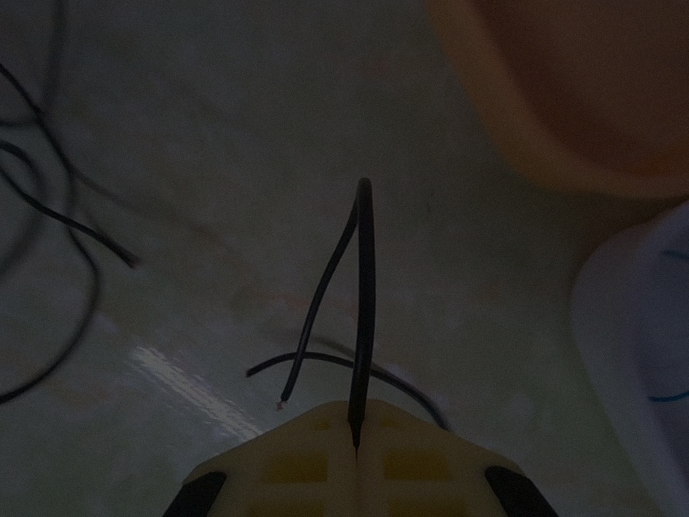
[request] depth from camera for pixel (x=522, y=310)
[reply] 19.7 cm
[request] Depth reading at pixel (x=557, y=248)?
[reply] 19.6 cm
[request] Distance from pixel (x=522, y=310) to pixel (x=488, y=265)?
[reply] 2.7 cm
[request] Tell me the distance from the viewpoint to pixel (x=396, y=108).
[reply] 20.2 cm
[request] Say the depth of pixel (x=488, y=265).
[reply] 19.8 cm
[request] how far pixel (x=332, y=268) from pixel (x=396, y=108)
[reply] 8.4 cm
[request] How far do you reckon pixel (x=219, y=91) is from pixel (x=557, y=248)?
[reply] 18.1 cm
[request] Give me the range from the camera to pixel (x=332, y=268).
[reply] 20.4 cm
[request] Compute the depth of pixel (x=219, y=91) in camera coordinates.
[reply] 20.9 cm
